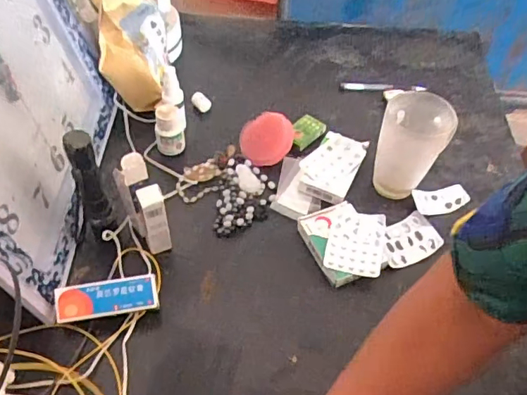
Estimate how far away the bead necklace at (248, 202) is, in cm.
65.8
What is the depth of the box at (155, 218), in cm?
58.3
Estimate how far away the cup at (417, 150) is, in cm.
64.2
